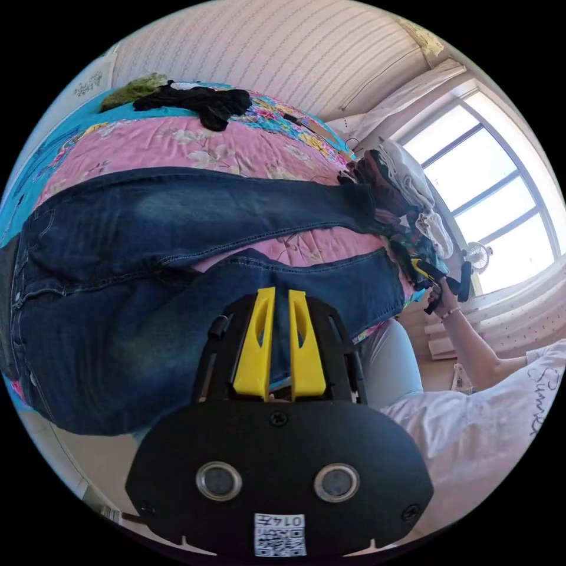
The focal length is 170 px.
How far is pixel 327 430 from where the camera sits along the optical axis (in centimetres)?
4.2

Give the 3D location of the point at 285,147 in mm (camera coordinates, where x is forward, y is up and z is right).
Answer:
(501, 545, -1)

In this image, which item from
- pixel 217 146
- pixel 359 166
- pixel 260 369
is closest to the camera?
pixel 260 369

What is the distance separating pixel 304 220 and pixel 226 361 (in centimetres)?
37.9

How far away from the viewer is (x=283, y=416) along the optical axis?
47 millimetres

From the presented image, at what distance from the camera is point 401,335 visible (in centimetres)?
48.6

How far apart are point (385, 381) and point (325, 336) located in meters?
0.485

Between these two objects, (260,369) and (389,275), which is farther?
(389,275)

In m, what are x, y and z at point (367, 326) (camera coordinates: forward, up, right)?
(0.404, -0.100, 0.219)

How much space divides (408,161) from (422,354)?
158.5cm

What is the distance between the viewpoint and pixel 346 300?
36.9 centimetres

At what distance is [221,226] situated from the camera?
0.269 metres

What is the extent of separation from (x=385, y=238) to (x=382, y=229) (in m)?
0.046

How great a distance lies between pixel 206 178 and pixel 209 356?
36.1 centimetres

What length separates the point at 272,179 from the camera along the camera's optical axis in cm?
39.4

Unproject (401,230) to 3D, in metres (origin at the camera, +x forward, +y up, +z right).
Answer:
(0.610, 0.262, 0.518)

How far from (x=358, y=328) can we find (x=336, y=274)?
0.468 ft

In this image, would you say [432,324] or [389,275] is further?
[432,324]

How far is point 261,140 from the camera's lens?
0.448 meters

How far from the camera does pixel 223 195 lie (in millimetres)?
295

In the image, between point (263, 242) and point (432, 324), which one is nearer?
point (263, 242)

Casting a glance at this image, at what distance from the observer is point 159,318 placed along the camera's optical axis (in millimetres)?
147

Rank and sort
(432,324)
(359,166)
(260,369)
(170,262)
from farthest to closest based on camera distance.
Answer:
1. (432,324)
2. (359,166)
3. (170,262)
4. (260,369)
